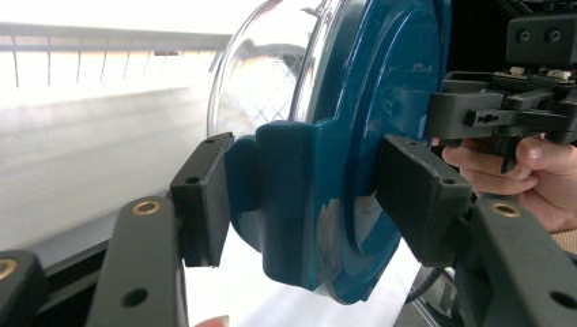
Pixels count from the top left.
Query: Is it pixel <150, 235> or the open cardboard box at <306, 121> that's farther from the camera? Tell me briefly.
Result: I can't spot any open cardboard box.
